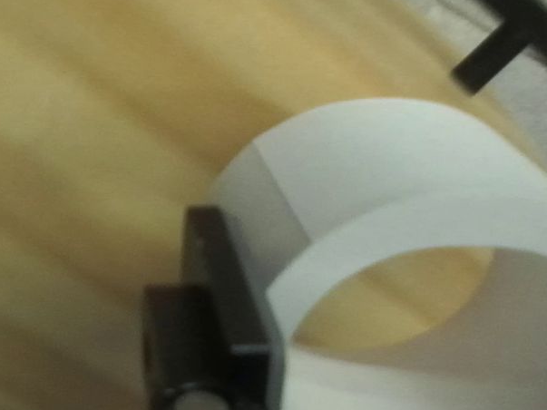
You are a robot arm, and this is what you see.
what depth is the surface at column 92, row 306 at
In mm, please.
246 millimetres.
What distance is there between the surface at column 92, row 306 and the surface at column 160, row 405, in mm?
138 millimetres.
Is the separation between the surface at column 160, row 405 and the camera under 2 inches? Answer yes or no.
No.
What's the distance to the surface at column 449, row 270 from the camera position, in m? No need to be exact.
0.25 metres.
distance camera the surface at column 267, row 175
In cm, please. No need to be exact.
17 centimetres.
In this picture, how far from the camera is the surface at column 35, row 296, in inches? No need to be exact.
9 inches.
